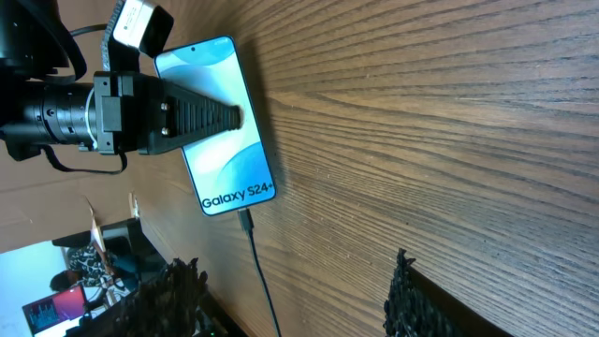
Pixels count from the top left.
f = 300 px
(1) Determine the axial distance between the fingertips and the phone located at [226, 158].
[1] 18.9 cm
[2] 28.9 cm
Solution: 1
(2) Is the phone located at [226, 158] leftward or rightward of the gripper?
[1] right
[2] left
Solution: 2
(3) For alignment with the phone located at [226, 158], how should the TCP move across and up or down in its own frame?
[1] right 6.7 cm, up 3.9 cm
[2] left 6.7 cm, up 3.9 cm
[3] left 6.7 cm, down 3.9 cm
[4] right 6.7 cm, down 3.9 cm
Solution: 3
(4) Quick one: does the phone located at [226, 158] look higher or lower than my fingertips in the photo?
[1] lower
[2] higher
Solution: 2
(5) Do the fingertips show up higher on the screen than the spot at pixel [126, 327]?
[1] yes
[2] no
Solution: 1
